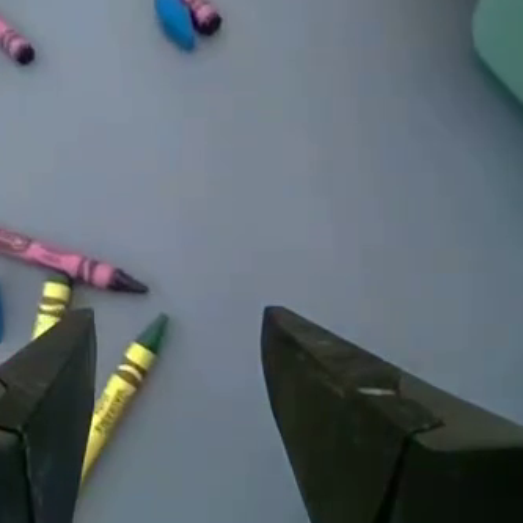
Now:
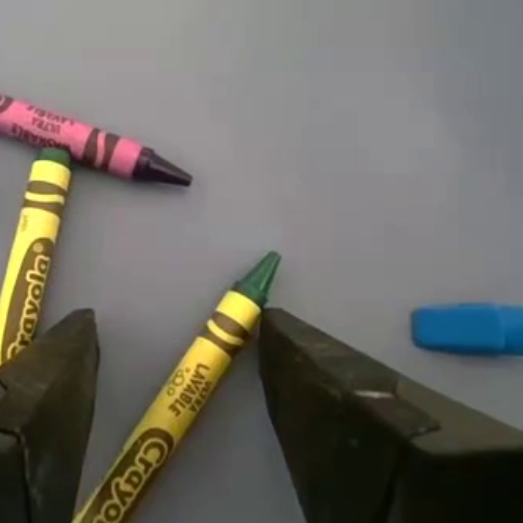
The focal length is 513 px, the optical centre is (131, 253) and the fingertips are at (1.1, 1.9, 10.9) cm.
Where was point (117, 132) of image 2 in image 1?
[98, 259]
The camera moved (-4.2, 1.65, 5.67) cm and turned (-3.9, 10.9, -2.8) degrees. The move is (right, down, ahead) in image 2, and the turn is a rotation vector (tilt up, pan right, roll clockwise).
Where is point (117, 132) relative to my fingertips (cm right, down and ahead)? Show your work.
Same point in image 1: (98, 259)
Lens distortion: small
Corrected for the turn = (98, 259) rotated by (3.9, -10.9, 2.8) degrees = (-2, 219)
Parallax in x = -2 − 117 = -119 px
Pixels from centre = -2 − 131 = -133 px
Depth = (focal length × move right − pixels from centre × move ahead) / parallax = (513 × (-4.2) − (-133) × 5.67) / (-119) = (-2154.6 − (-754.11)) / (-119) = -1400.49 / (-119) = 11.8 cm
Right of the camera = (x − centre x) × depth / focal length = (117 − 131) × 11.8 / 513 = -0.3 cm
Down from the camera = (y − centre y) × depth / focal length = (132 − 253) × 11.8 / 513 = -2.8 cm
Offset = (right, down, depth) − fingertips = (-0.3, -2.8, 11.8) − (1.1, 1.9, 10.9) = (-1.4, -4.7, 0.9) cm
Between the fingers? no
